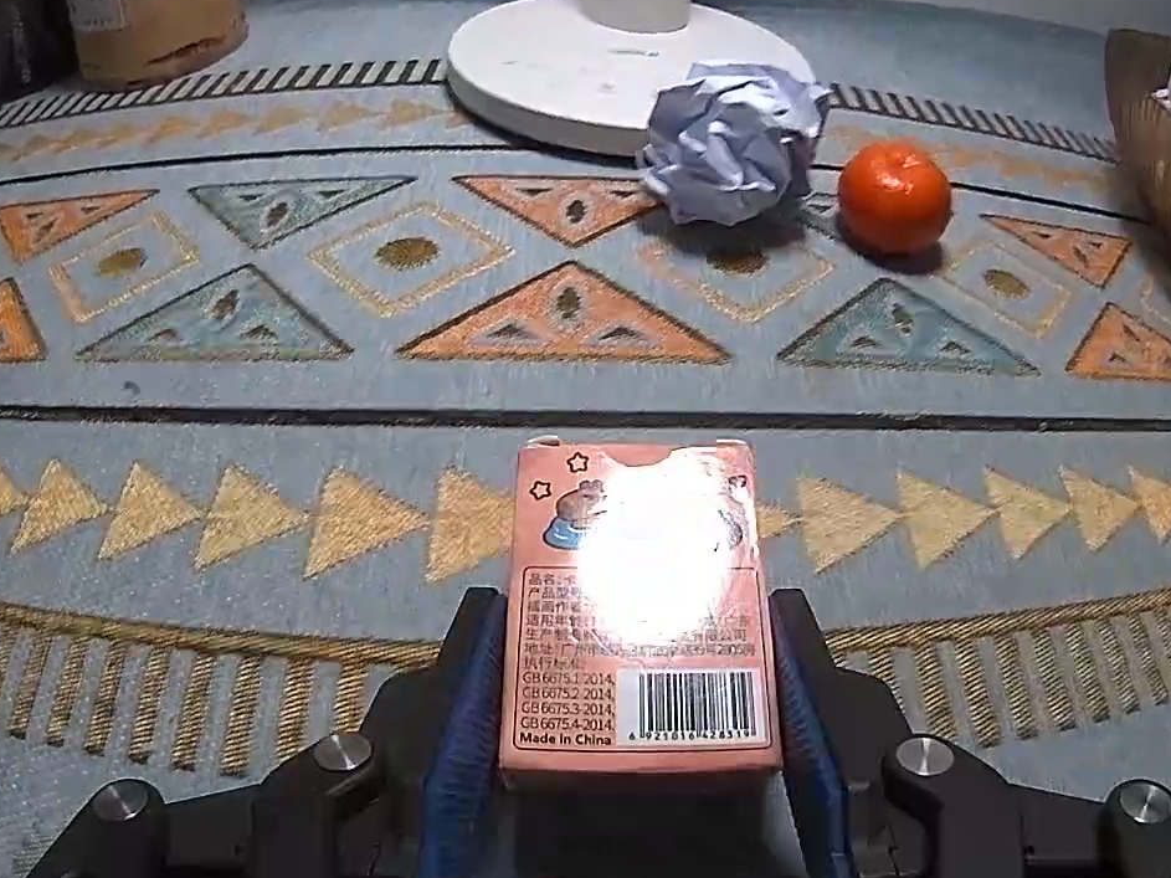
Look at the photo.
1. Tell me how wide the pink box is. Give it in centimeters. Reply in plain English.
The physical width of the pink box comes out to 3.7 cm.
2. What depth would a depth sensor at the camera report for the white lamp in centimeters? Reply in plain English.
From where the picture was taken, the white lamp is about 28.3 cm away.
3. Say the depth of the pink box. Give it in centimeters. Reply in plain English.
The depth at the pink box is 10.2 cm.
